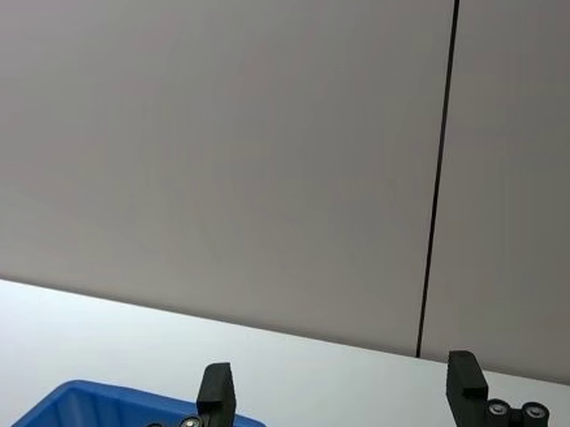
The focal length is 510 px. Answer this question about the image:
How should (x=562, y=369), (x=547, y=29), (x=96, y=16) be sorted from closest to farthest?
(x=547, y=29) → (x=562, y=369) → (x=96, y=16)

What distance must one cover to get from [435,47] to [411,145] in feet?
0.30

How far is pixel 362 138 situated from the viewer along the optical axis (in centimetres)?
50.7

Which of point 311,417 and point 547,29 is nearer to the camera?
point 547,29

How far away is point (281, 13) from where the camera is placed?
1.638 ft

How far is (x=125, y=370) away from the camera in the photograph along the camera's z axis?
1.796 feet

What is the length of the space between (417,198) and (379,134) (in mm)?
74

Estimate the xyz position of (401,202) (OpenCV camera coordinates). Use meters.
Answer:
(0.118, -0.011, 0.512)

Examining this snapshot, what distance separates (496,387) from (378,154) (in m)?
0.27

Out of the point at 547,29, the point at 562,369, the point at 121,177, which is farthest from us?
the point at 121,177

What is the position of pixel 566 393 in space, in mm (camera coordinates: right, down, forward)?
(282, 180, 481)

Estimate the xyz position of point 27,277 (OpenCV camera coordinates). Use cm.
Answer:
(-36.7, 9.3, 75.8)

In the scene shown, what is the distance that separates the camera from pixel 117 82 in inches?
23.46

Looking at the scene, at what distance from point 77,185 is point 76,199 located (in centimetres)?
2.0

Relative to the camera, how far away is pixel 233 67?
1.757 feet

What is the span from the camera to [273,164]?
555mm

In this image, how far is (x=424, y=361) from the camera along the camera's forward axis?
1.780 ft

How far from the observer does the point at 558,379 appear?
1.670 feet

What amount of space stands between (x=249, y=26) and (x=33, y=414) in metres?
0.39

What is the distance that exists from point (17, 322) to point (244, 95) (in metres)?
0.39

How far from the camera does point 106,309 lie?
65.9 centimetres

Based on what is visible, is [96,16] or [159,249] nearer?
[96,16]

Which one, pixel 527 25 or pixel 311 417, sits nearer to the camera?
pixel 527 25
